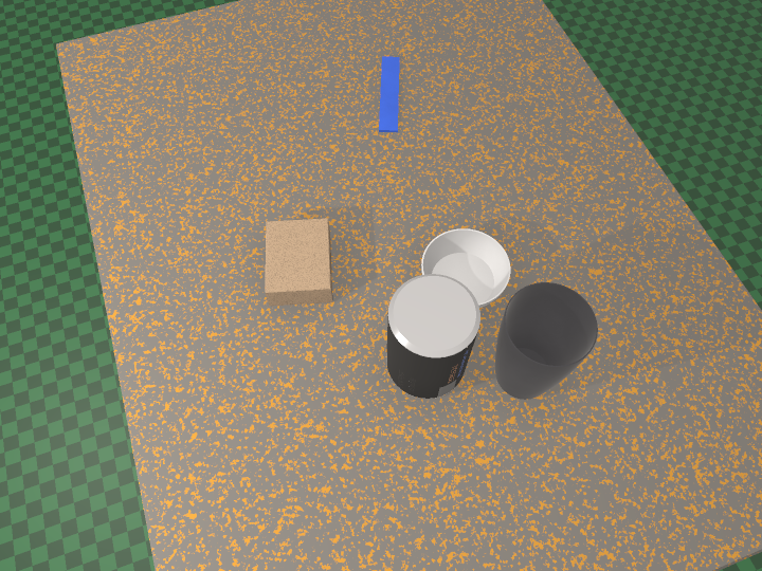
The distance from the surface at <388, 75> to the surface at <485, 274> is 0.288 meters.
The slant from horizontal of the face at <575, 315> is 87°.
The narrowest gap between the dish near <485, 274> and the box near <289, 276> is 0.088 meters.
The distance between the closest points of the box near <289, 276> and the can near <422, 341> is 0.072 meters.
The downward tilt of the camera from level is 62°.
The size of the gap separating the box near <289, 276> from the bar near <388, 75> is 0.147 meters.
